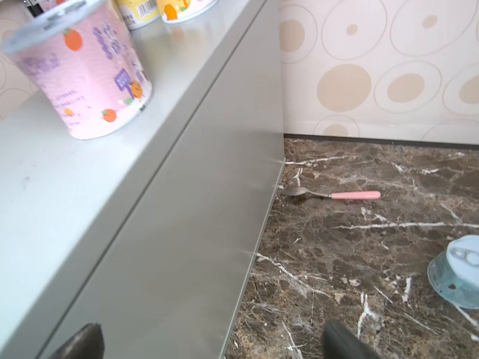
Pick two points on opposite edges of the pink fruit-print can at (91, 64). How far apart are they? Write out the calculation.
Physical span ≈ 6.5 cm
Endpoints: (43, 91), (131, 43)
Apparent span = √((131 - 43)² + (91 - 43)²) = 100 px
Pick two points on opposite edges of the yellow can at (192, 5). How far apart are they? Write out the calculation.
Physical span ≈ 6.1 cm
Endpoints: (157, 5), (212, 5)
Apparent span = 212 - 157 = 55 px
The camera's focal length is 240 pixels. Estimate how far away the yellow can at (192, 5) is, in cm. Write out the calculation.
Distance = focal length · physical span / apparent span = 240 · 6.1 / 55 = 26.6 cm
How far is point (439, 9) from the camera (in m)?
0.373
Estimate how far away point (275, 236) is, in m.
0.475
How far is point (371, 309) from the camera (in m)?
0.365
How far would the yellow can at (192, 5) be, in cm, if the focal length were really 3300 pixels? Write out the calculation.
Distance = focal length · physical span / apparent span = 3300 · 6.1 / 55 = 366.0 cm
